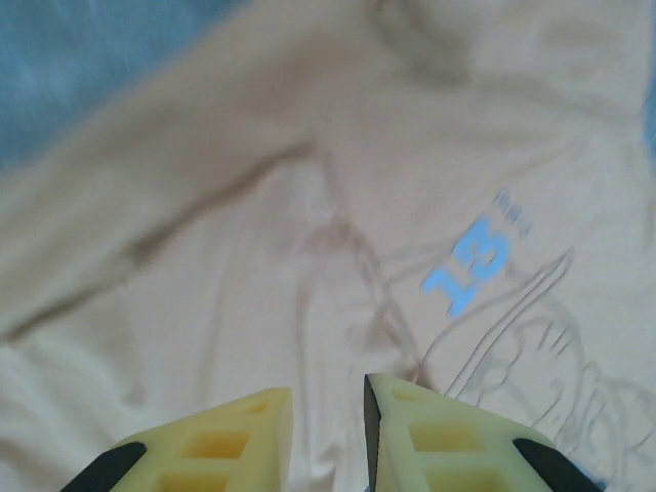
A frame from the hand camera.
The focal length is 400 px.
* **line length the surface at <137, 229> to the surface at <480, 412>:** 12.8 centimetres
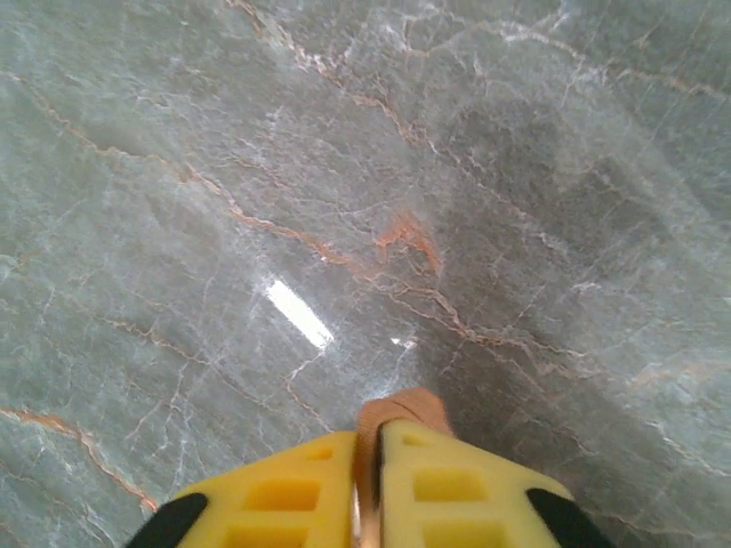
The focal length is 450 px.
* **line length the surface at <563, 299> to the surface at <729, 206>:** 4.0 centimetres
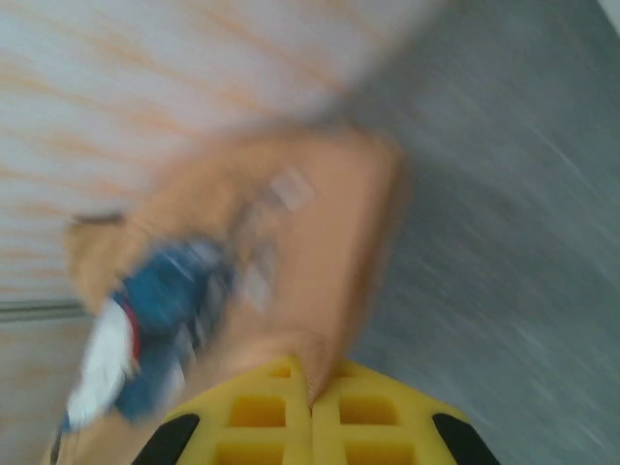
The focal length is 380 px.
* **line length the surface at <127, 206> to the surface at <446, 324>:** 45.2 centimetres
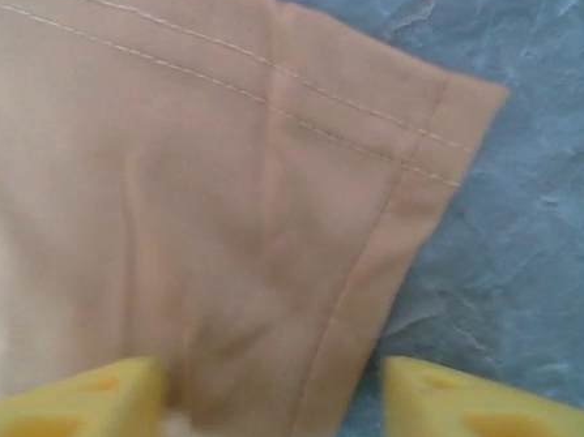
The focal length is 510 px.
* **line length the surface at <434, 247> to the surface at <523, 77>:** 3.3 centimetres
